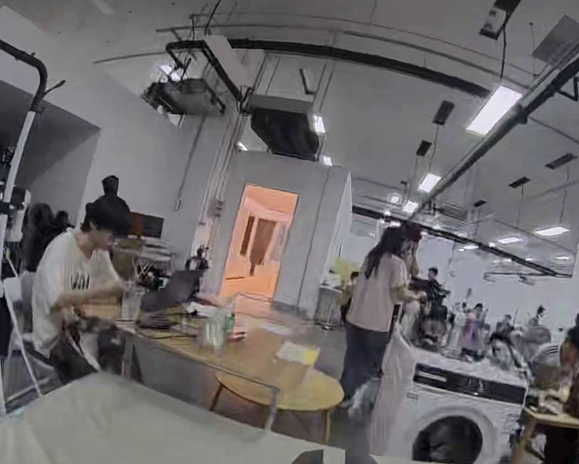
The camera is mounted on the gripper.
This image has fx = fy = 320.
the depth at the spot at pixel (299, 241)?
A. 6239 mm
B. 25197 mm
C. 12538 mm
A
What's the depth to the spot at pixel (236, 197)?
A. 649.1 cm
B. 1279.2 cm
A
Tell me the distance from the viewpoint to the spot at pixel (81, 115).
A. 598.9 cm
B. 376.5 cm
B
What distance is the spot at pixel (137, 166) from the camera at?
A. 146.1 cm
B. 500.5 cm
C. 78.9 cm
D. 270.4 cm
B
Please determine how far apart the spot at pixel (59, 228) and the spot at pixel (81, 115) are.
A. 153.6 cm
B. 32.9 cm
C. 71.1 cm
A
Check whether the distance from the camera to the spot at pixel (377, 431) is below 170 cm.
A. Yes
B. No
A
